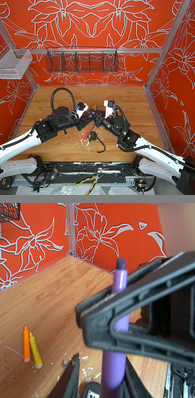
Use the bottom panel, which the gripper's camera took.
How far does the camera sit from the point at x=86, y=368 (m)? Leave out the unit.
0.337

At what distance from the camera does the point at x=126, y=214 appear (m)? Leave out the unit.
0.520

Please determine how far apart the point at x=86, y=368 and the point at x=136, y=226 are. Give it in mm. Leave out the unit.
608

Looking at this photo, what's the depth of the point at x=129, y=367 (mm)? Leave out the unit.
78

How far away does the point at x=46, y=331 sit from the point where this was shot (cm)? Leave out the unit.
39.9

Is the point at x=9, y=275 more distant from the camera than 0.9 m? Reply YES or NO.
NO

